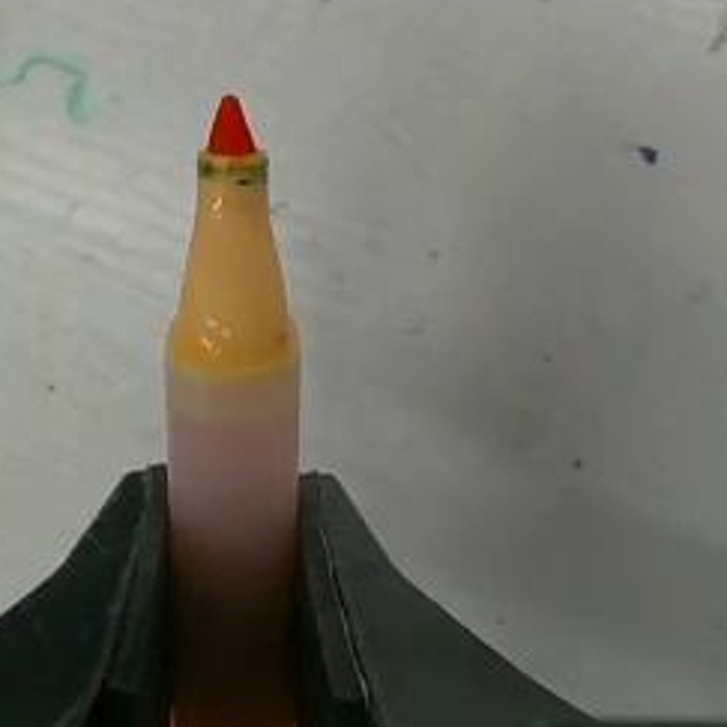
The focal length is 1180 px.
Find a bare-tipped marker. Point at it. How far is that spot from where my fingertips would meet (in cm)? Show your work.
Where the fingertips would meet: at (233, 450), depth ≈ 14.9 cm
Bare-tipped marker: at (231, 441), depth ≈ 11.7 cm
Forward = object depth − fingertip depth = 11.7 − 14.9 = -3.2 cm
Right of the fingertips ≈ 0.0 cm
Down from the fingertips ≈ -0.5 cm
Distance = √(forward² + right² + down²) = √((-3.2)² + 0.0² + (-0.5)²) = 3.2 cm
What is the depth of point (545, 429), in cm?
18.2
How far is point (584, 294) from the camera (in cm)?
17.6
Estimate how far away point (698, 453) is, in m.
0.17
